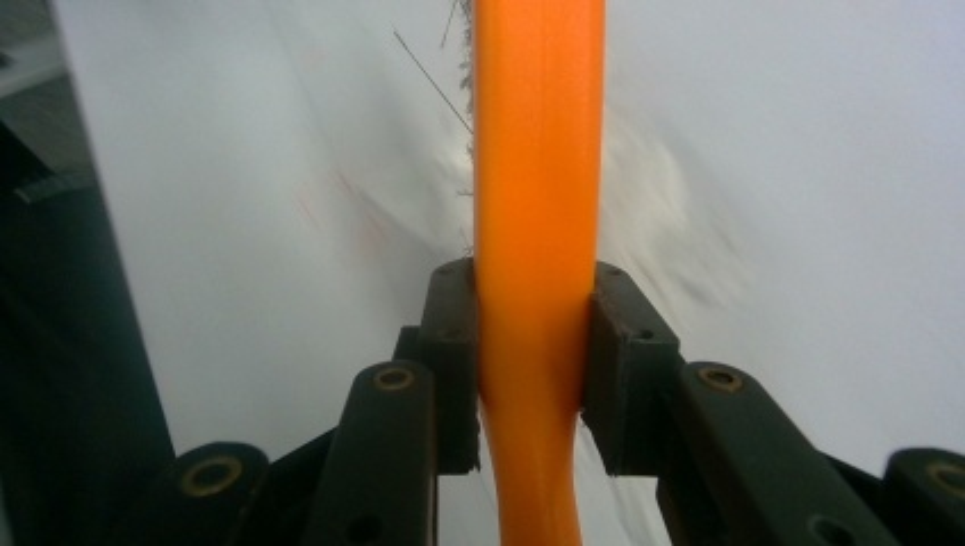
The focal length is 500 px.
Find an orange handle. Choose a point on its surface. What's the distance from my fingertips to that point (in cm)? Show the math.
Where the fingertips would meet: at (520, 301), depth ≈ 11.2 cm
Orange handle: at (538, 71), depth ≈ 8.2 cm
Forward = object depth - fingertip depth = 8.2 - 11.2 = -3.0 cm
Right of the fingertips ≈ 0.1 cm
Down from the fingertips ≈ -4.0 cm
Straight-line distance = √(forward² + right² + down²) = √((-3.0)² + 0.1² + (-4.0)²) = 5.0 cm
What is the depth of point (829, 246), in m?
0.224
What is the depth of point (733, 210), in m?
0.230
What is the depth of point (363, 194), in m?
0.235
